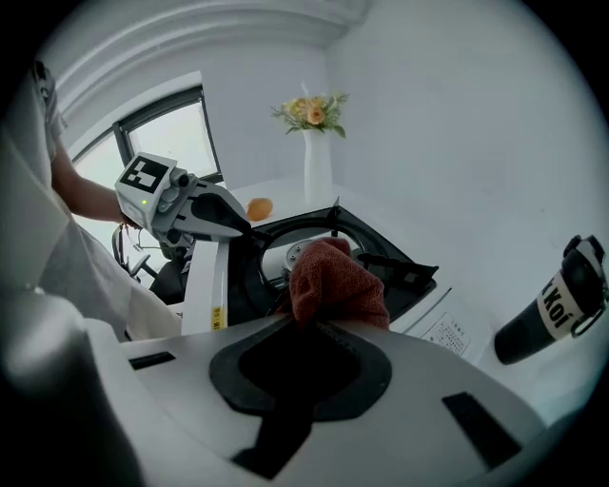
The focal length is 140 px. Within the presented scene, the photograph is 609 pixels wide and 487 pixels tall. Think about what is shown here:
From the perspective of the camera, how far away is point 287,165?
115.3 centimetres

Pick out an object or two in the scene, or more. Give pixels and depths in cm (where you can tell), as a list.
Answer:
- black tumbler (557,305)
- red cloth (337,282): 10.6 cm

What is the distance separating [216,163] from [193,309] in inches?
57.60

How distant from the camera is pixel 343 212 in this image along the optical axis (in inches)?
10.06

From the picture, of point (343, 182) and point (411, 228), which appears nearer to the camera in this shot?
point (411, 228)

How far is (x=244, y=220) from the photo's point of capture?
20.4cm

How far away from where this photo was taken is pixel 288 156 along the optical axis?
1.116m

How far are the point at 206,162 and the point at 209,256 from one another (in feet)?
4.529

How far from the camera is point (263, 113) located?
862 millimetres

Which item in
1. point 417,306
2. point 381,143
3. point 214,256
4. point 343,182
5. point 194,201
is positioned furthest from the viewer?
point 343,182

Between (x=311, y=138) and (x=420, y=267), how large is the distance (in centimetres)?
41.1

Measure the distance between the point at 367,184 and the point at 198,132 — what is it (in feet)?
5.207

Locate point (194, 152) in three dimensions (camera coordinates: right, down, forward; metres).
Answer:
(-1.058, -0.888, 1.050)

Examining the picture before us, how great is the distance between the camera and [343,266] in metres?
0.108

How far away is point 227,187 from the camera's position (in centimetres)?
110.2

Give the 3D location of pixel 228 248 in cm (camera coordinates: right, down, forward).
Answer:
(-11.6, 0.7, 20.7)

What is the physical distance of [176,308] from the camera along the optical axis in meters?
0.731

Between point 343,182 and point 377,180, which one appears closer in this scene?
point 377,180
